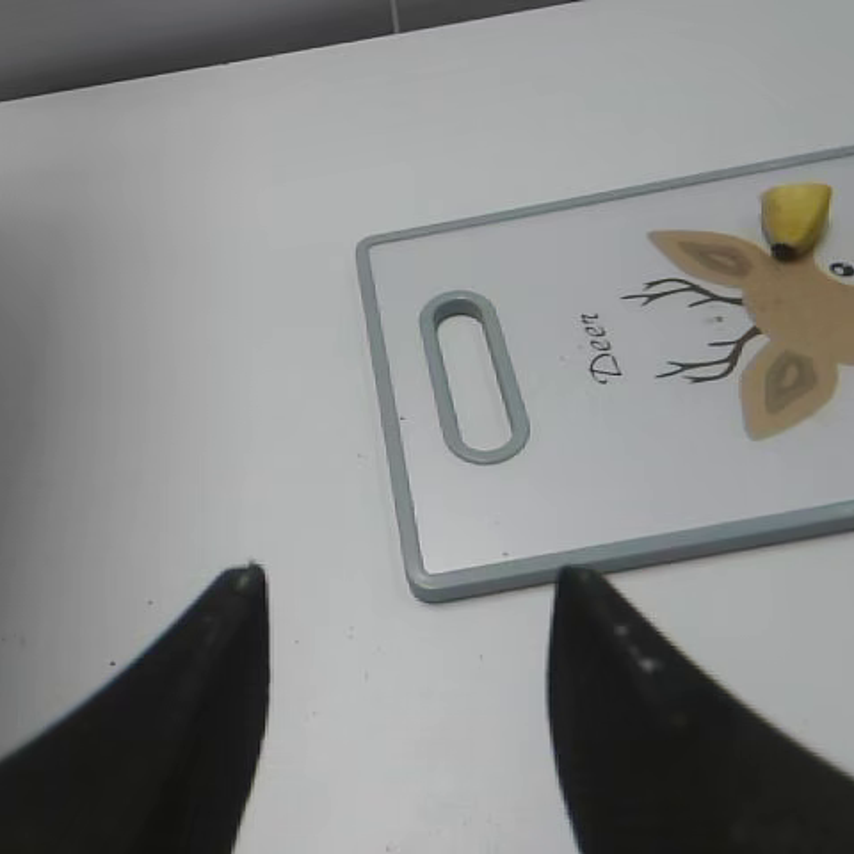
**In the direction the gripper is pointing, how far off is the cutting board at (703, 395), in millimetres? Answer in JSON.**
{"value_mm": 276}

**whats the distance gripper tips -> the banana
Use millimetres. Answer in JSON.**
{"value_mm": 392}

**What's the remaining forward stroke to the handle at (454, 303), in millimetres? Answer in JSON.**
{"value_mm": 345}

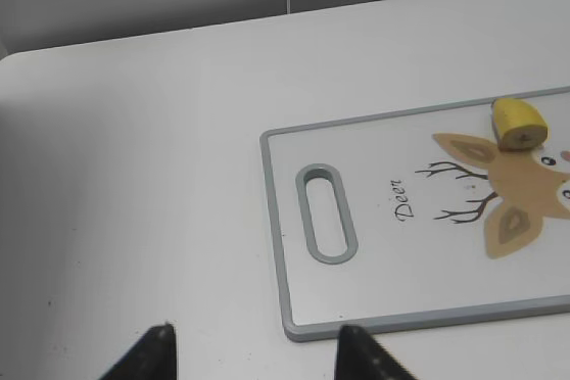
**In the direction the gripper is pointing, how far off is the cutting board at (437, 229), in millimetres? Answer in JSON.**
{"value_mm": 272}

